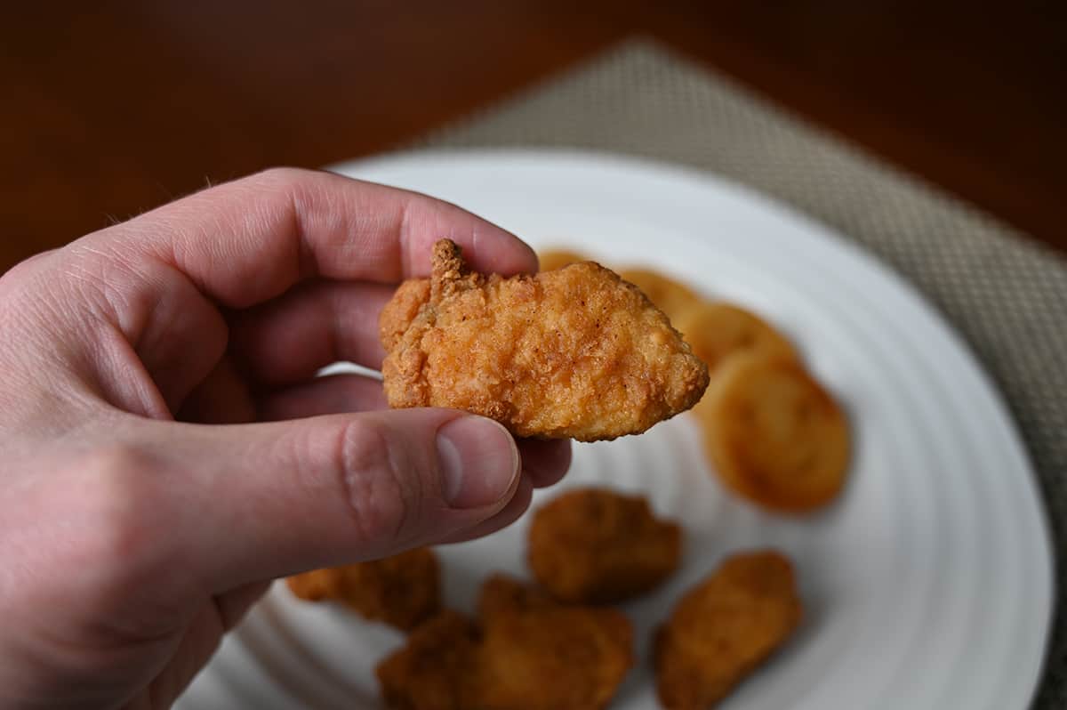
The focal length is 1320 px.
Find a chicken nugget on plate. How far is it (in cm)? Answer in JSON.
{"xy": [601, 546], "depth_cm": 33.3}
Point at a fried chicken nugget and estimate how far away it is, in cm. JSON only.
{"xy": [535, 351], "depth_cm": 24.5}
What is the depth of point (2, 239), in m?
0.434
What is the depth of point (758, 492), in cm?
36.1
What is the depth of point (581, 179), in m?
0.444
